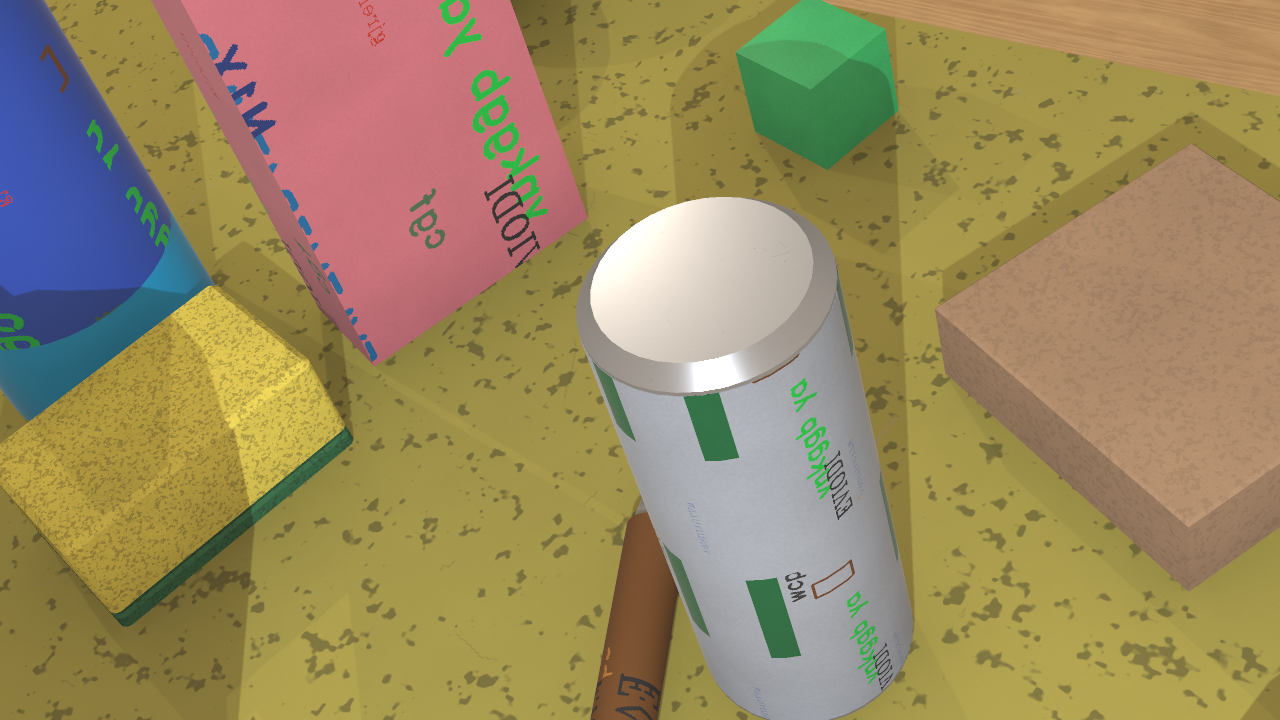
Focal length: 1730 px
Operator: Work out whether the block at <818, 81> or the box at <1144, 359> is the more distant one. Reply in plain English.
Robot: I think the block.
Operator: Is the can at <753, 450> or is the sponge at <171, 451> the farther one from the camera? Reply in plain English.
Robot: The sponge is more distant.
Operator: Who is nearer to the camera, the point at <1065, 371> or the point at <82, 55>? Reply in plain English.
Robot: That would be the point at <1065, 371>.
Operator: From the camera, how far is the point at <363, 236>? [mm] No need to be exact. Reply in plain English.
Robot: 510 mm, roughly.
